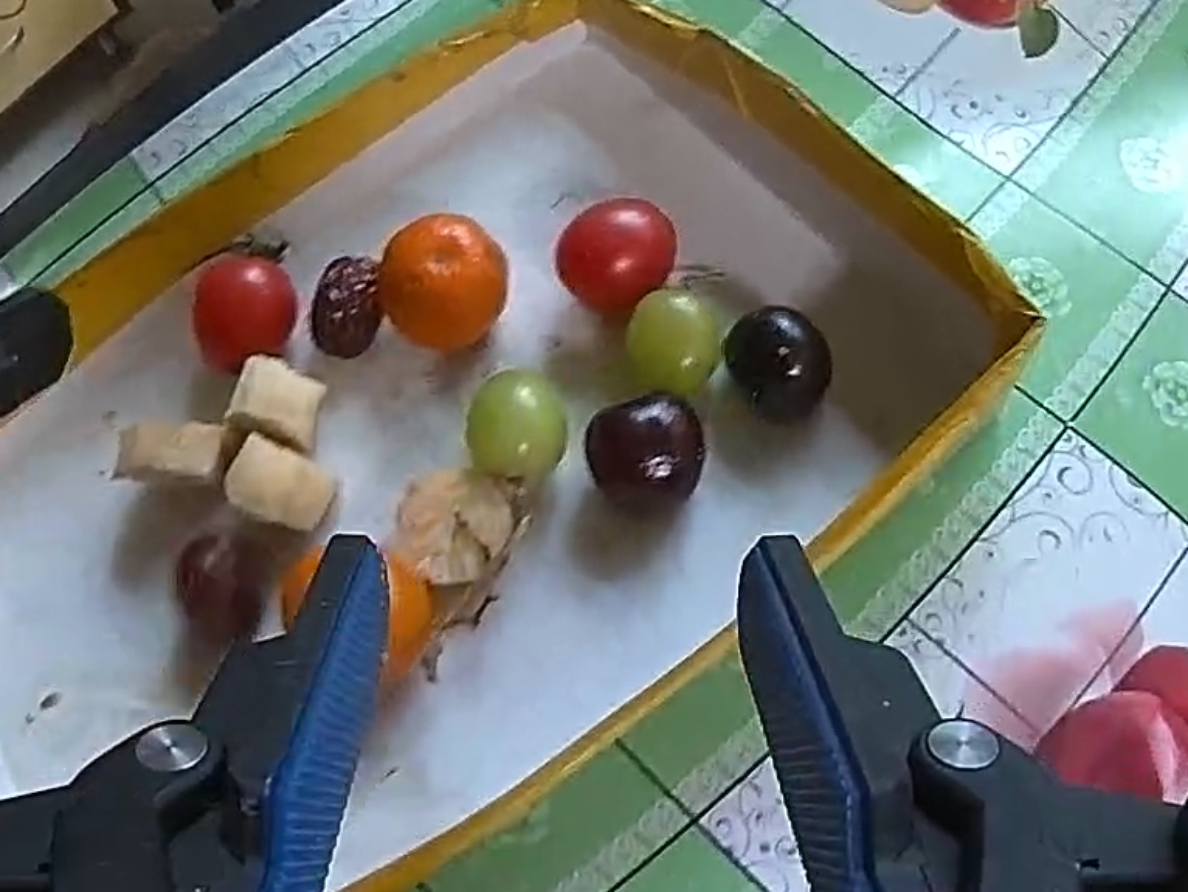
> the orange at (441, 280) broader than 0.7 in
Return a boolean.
True
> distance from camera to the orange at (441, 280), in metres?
0.246
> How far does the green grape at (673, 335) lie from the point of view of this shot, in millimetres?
238
